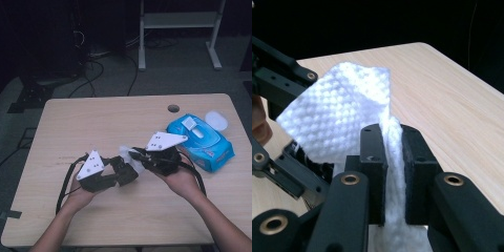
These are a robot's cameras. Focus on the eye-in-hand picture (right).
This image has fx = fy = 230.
Prompt: Figure out whether the wipe at pixel column 337, row 115 or the spot at column 357, row 207 is nearer the camera. Reply in plain English.
Response: The spot at column 357, row 207.

Prompt: Estimate the camera's range to the spot at column 357, row 179. Reply in plain English.
Response: 6.7cm, roughly.

Prompt: Is it the spot at column 478, row 16 or the spot at column 370, row 175 that's closer to the camera? Reply in plain English.
Response: The spot at column 370, row 175, by the look of it.

Prompt: From this vantage point, how far off is the spot at column 367, row 63? Reply in plain English.
Response: It's roughly 48.9cm from the lens.

Prompt: ok so the spot at column 419, row 46 and the spot at column 310, row 223, which one is further away from the camera in this shot
Reply in plain English.
Response: Probably the spot at column 419, row 46.

Prompt: Measure the straight-line distance from the spot at column 357, row 179 to the wipe at pixel column 337, row 115. Reply in plain English.
Response: 5.5cm or so.

